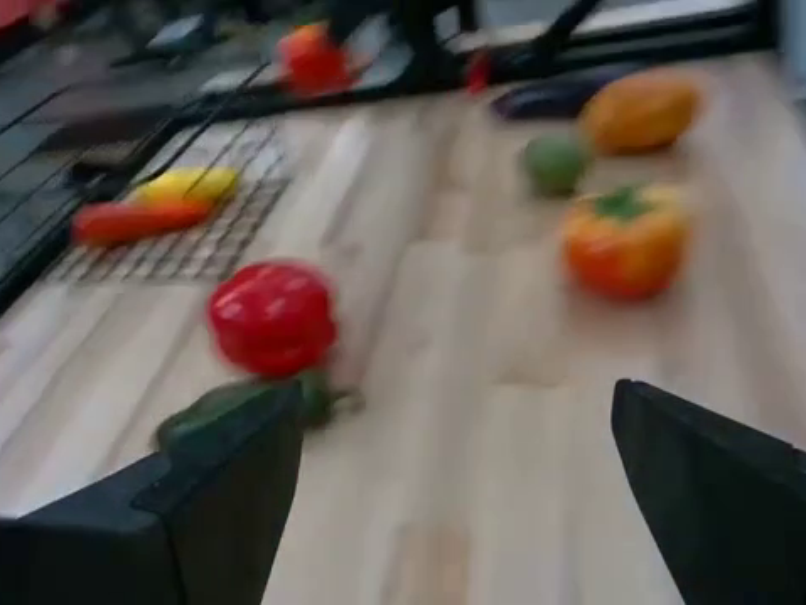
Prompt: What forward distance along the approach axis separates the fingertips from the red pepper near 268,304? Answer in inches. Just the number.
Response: 8.9

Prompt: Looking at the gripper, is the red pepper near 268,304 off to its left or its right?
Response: left

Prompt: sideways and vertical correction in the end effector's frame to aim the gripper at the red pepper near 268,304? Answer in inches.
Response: left by 4.0; down by 2.4

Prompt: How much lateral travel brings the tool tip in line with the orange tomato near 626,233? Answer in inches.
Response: right by 4.6

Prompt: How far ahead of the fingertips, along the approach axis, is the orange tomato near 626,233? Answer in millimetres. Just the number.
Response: 224

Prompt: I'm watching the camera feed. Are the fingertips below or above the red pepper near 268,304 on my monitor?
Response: below

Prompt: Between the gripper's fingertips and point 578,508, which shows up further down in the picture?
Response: point 578,508

